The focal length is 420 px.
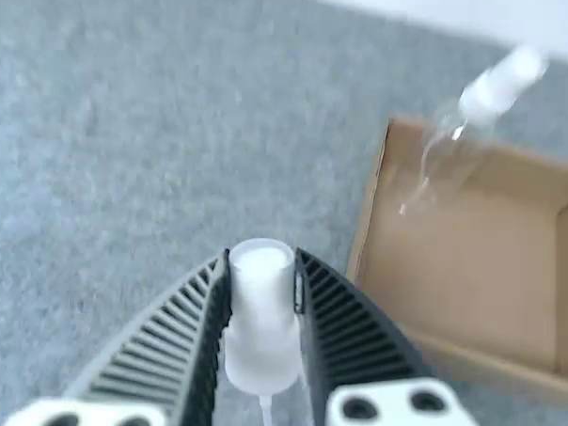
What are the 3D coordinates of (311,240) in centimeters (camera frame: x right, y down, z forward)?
(2.0, 2.0, 30.3)

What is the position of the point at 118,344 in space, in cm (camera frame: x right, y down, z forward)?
(-3.7, 3.0, 9.5)

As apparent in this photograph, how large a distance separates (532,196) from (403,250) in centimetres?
10.9

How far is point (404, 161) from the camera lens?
32.6 cm

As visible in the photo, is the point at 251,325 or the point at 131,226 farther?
the point at 131,226

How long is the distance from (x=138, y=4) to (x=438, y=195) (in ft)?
1.086

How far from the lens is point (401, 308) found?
0.284 metres

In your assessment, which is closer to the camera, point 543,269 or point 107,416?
point 107,416

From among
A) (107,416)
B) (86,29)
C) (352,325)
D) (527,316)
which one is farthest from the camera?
(86,29)

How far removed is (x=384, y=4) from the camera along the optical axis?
0.434 meters

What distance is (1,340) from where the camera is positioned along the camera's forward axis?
0.890ft

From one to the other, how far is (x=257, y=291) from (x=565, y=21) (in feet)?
1.407

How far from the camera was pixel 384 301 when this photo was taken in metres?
0.286

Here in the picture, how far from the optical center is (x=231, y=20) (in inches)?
15.98

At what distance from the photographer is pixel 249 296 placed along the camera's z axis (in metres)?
0.128

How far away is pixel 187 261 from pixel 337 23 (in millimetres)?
278

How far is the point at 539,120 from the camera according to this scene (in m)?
0.366

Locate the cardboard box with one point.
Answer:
(475, 357)
